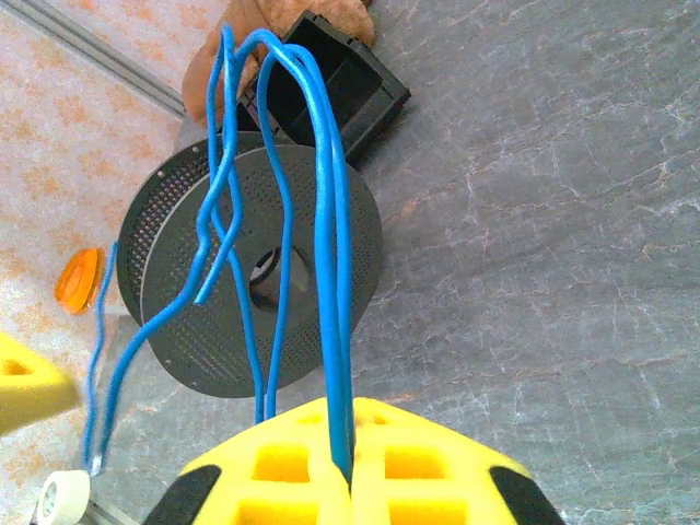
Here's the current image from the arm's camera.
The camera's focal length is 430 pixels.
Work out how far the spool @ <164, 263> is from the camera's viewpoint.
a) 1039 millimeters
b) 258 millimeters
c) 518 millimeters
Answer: b
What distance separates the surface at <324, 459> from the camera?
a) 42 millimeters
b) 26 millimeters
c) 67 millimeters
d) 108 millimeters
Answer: c
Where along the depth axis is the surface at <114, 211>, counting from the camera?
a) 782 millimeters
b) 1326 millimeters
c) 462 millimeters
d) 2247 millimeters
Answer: a
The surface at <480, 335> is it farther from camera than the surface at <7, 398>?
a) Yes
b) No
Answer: a
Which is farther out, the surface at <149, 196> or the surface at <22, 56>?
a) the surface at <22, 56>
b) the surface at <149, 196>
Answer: a
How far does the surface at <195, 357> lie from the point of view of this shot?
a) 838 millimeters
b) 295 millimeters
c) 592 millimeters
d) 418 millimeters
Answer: b
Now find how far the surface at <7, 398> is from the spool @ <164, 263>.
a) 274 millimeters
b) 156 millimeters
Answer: b
